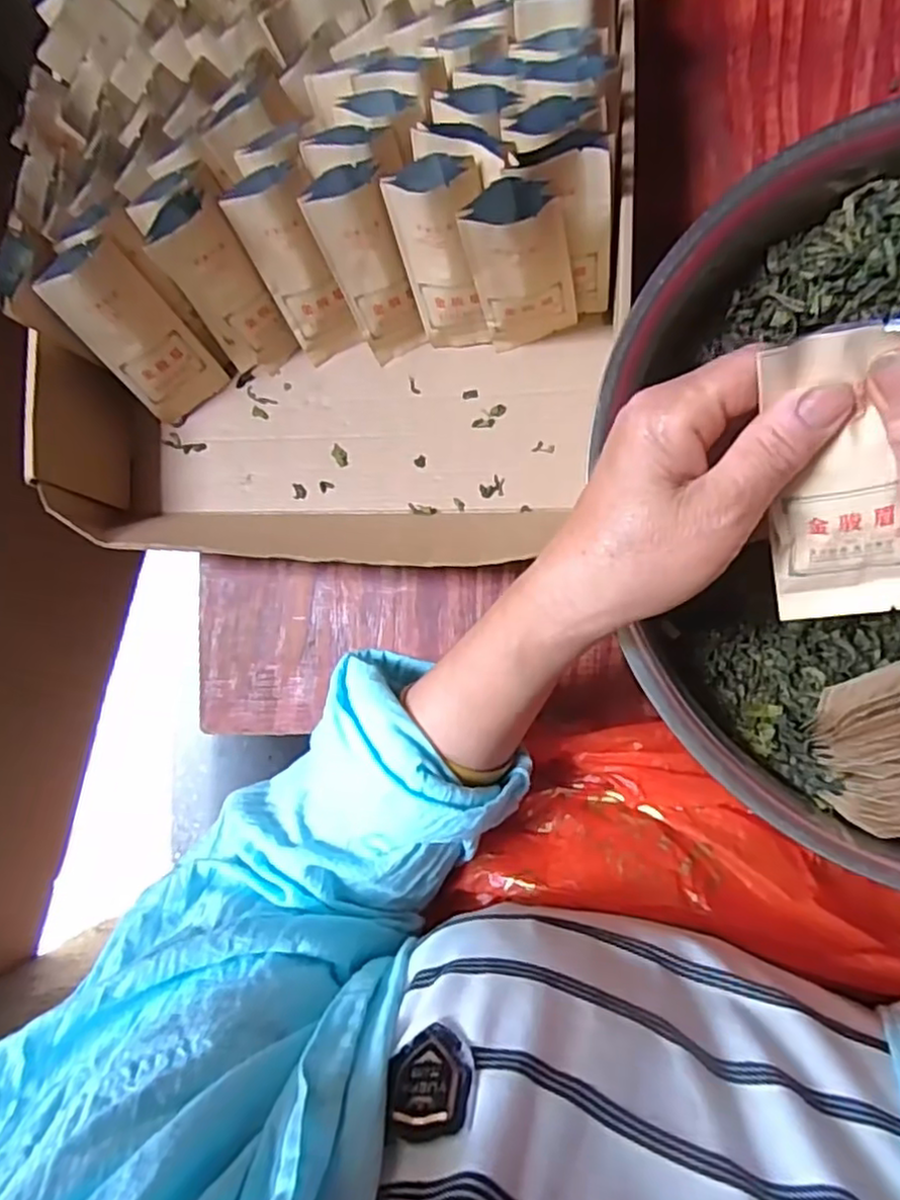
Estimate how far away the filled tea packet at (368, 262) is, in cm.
38.3
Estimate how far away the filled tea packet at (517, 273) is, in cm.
36.3
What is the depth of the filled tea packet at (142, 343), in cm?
39.8
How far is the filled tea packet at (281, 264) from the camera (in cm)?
39.1
